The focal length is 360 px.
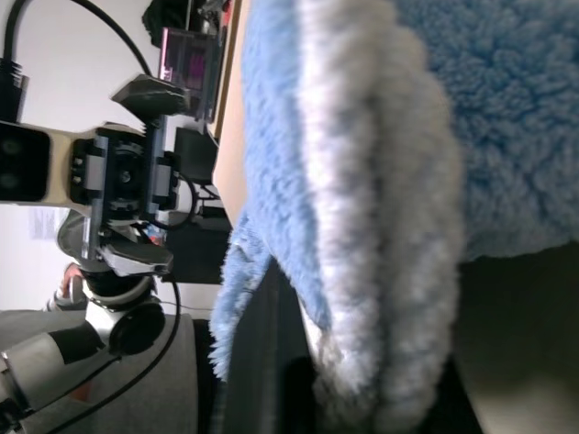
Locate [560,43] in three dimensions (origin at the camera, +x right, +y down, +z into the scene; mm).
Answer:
(46, -30, 62)

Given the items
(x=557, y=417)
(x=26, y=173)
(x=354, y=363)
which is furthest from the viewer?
(x=26, y=173)

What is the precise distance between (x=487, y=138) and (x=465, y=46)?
0.017 meters

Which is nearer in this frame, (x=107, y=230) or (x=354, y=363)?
(x=354, y=363)

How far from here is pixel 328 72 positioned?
0.201 ft

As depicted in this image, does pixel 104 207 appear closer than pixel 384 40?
No

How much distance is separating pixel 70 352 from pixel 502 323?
1.312 ft

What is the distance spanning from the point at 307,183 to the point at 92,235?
17.9 cm

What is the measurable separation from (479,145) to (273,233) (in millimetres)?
41

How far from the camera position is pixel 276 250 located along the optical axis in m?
0.071

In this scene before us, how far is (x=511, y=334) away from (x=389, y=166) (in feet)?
0.208

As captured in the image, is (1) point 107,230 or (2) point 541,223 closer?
(2) point 541,223

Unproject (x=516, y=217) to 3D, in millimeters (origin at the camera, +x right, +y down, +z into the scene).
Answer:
(41, 0, 65)

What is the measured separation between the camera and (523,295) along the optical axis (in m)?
0.087

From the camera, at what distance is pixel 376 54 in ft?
0.199

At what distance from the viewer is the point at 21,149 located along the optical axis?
178 millimetres

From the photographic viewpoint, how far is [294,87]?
0.064 metres

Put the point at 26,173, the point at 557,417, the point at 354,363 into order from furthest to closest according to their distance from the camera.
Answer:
the point at 26,173 → the point at 557,417 → the point at 354,363

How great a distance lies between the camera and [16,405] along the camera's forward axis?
326 mm

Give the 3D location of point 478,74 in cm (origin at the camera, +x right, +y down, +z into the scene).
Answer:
(3.4, -2.6, 6.5)

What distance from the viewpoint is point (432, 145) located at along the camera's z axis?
6.0cm

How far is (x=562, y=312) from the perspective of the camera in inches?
3.09
